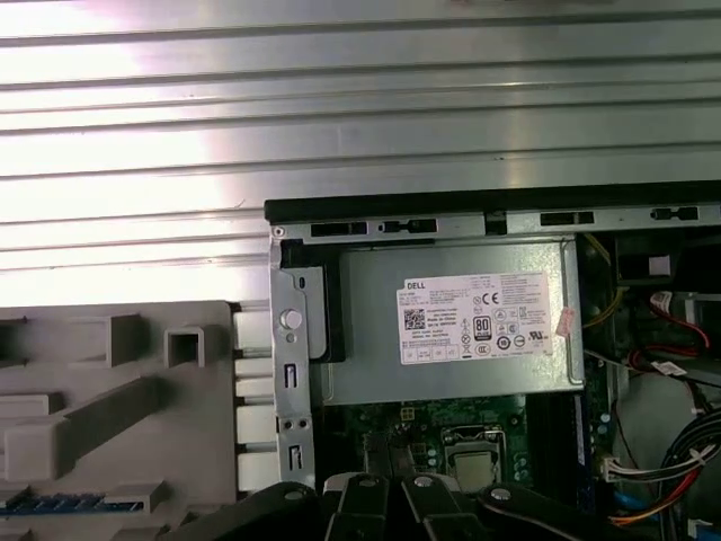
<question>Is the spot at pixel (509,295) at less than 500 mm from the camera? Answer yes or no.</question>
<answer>yes</answer>
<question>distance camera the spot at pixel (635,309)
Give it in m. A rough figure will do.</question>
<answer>approximately 0.33 m</answer>
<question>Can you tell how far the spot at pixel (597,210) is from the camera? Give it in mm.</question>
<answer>approximately 218 mm</answer>
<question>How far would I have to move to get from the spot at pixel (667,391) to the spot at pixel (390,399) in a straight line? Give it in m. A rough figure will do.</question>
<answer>approximately 0.30 m</answer>
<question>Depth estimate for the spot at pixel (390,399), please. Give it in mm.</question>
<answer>approximately 223 mm</answer>
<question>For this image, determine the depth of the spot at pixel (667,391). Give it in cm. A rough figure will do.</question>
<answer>approximately 38 cm</answer>
